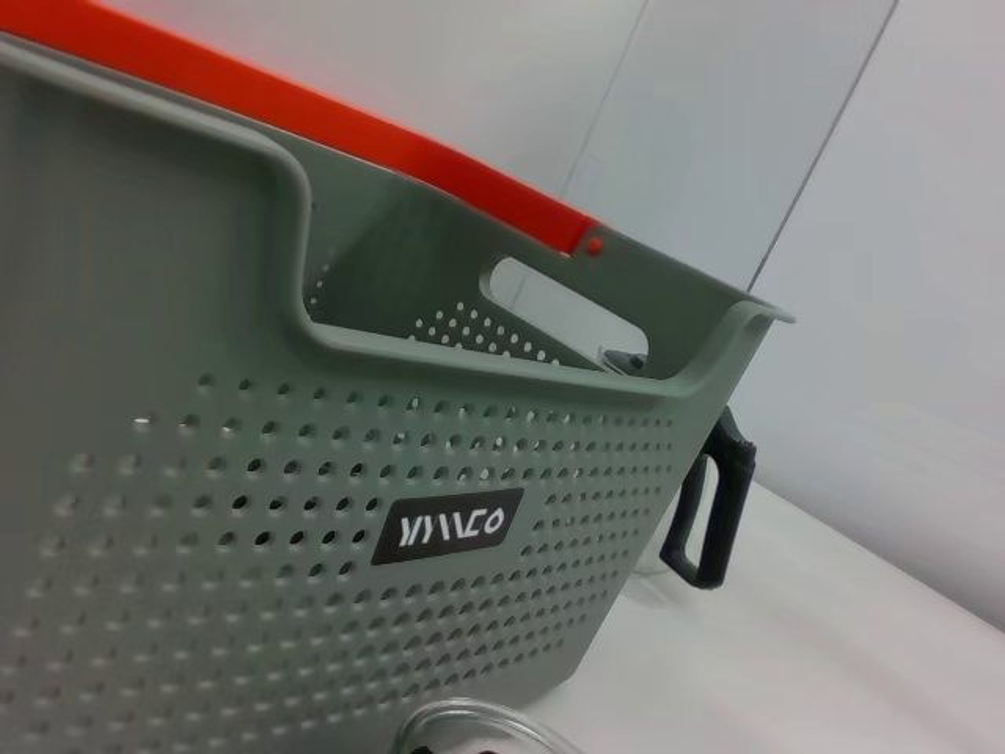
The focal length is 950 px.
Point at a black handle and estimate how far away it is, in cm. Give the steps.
Location: (727, 448)
Opposite edges: (687, 581), (733, 419)
Span in pixels = √((733 - 687)² + (581 - 419)²) = 168 px
Actual span ≈ 10.1 cm
Distance = focal length × actual span / span in pixels = 950 × 10.1 / 168 = 57.1 cm
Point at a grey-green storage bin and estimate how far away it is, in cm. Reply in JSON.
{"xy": [291, 527], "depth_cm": 24.5}
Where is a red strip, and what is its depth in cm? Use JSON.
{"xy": [85, 30], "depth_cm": 40.2}
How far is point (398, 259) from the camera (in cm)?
53.7
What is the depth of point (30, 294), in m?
0.175
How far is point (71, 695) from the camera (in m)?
0.225
